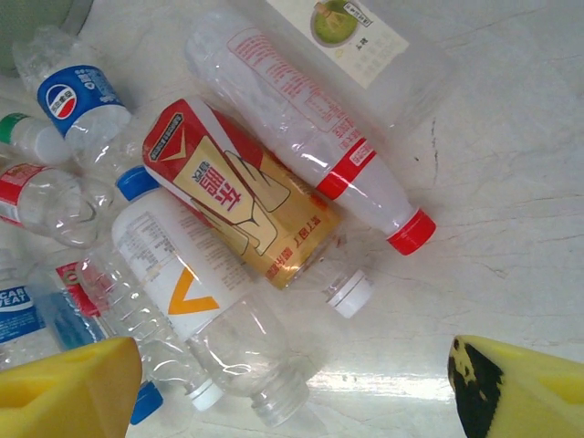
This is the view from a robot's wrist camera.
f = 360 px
please estimate depth for the spot at pixel (445,117)
(A) 241 millimetres
(B) 486 millimetres
A
Which one is more in the foreground, the spot at pixel (52,23) or the spot at pixel (514,286)?
(A) the spot at pixel (52,23)
(B) the spot at pixel (514,286)
B
Which of these is closer to the viewer: the spot at pixel (477,103) or the spot at pixel (297,420)?
(A) the spot at pixel (297,420)
(B) the spot at pixel (477,103)
B
Judging from the image, how far is the spot at pixel (52,23) from the spot at pixel (514,286)?
(A) 439 millimetres
(B) 104 millimetres
(C) 213 millimetres
A
